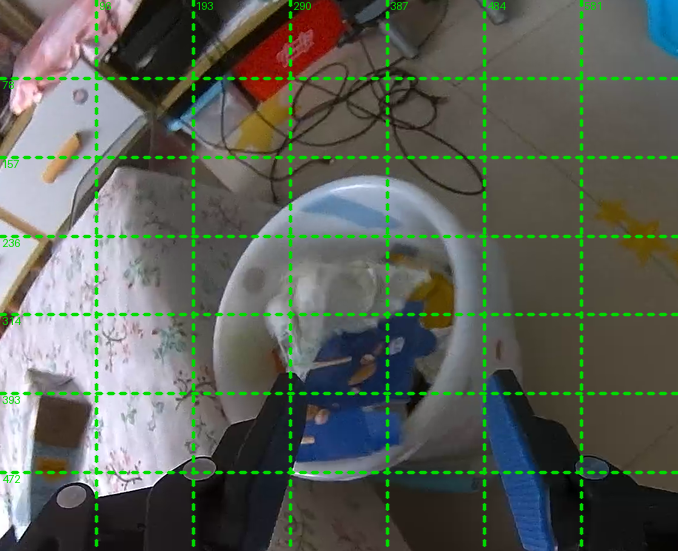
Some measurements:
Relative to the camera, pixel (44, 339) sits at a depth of 446 millimetres.
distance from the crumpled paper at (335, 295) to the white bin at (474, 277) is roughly 89 millimetres
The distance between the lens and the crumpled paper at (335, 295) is 263 millimetres.
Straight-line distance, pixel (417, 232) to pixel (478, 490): 312 millimetres.
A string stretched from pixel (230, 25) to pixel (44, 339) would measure 643 millimetres.
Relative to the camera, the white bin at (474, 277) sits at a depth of 208 millimetres.
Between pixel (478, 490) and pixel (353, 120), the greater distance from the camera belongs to pixel (353, 120).
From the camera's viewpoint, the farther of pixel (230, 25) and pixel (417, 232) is pixel (230, 25).
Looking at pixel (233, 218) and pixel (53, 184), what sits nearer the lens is pixel (233, 218).
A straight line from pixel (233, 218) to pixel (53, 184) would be 565 millimetres long.
